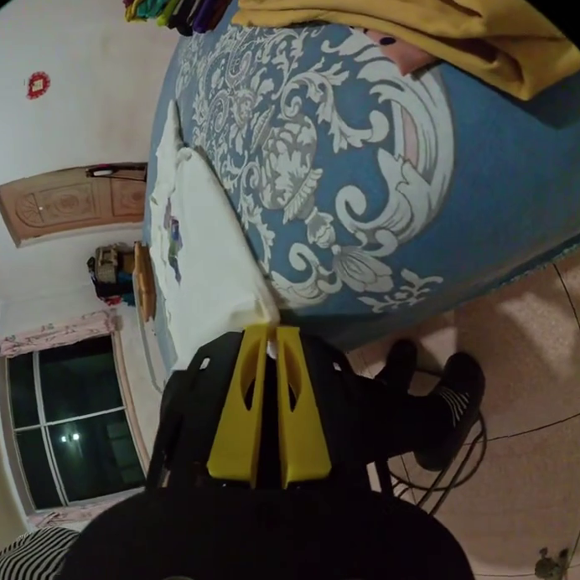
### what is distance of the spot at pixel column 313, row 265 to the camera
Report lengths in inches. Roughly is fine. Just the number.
8

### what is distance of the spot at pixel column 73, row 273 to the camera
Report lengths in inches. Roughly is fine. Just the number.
147

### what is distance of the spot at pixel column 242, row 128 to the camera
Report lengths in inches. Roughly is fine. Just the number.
11

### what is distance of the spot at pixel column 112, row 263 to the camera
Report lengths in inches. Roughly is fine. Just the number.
144

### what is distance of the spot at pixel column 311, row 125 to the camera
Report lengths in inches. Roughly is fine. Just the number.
7

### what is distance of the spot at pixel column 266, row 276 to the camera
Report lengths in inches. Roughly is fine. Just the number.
10

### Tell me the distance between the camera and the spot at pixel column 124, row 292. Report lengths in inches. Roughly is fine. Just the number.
157

